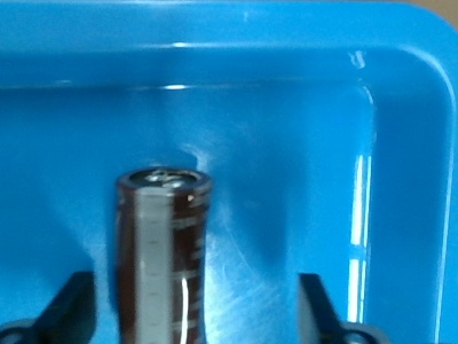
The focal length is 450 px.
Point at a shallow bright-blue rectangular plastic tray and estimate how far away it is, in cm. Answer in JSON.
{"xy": [427, 65], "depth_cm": 13.7}
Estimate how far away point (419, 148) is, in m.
0.15
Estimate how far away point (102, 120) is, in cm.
14.4
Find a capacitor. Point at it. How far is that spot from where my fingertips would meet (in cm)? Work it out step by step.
Where the fingertips would meet: pixel (195, 307), depth ≈ 16.4 cm
Capacitor: pixel (162, 274), depth ≈ 12.9 cm
Forward = object depth - fingertip depth = 12.9 - 16.4 = -3.5 cm
Right of the fingertips ≈ -0.8 cm
Down from the fingertips ≈ -2.3 cm
Straight-line distance = √(forward² + right² + down²) = √((-3.5)² + (-0.8)² + (-2.3)²) = 4.3 cm
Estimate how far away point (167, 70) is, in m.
0.13
